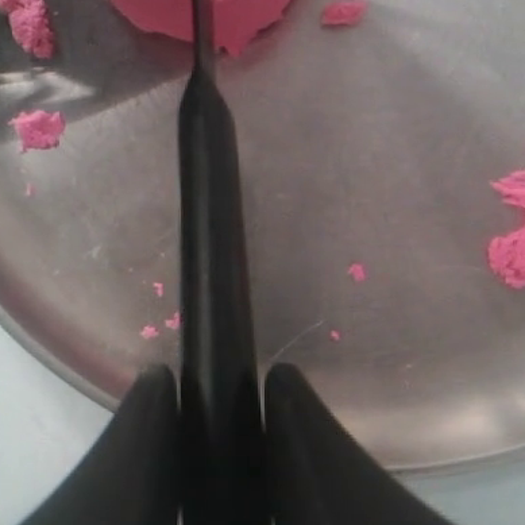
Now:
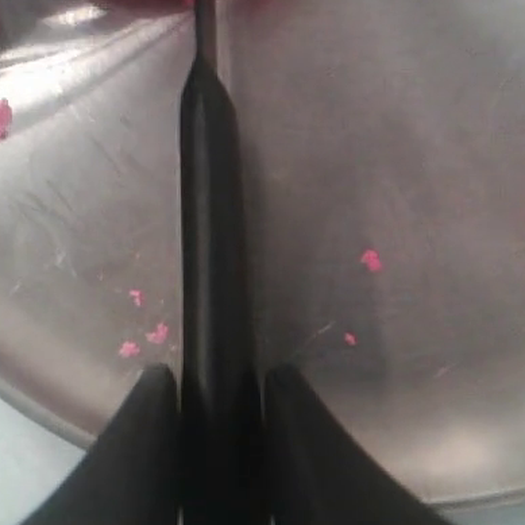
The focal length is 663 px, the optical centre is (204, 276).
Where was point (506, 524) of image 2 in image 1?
[461, 492]
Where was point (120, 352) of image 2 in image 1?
[142, 334]
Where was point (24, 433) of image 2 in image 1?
[53, 400]
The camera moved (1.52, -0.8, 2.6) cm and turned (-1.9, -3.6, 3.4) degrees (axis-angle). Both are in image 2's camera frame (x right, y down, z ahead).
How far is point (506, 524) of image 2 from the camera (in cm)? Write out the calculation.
In image 1: (461, 492)
Lens distortion: small
Corrected for the turn = (461, 492) rotated by (1.9, 3.6, -3.4) degrees = (519, 456)
Disparity in y = 456 − 524 = -68 px
Pixels from centre = 456 − 276 = 180 px
Depth = (focal length × move down − pixels from centre × move ahead) ÷ disparity = (663 × (-0.8) − 180 × 2.6) ÷ (-68) = (-530.4 − 468) ÷ (-68) = -998.4 ÷ (-68) = 14.7 cm
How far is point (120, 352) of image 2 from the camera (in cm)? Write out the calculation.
In image 1: (142, 334)
Lens distortion: small
Corrected for the turn = (142, 334) rotated by (1.9, 3.6, -3.4) degrees = (187, 314)
Disparity in x = 187 − 120 = 67 px
Pixels from centre = 187 − 204 = -17 px
Depth = (focal length × move right − pixels from centre × move ahead) ÷ disparity = (663 × 1.52 − (-17) × 2.6) ÷ 67 = (1007.76 − (-44.2)) ÷ 67 = 1051.96 ÷ 67 = 15.7 cm
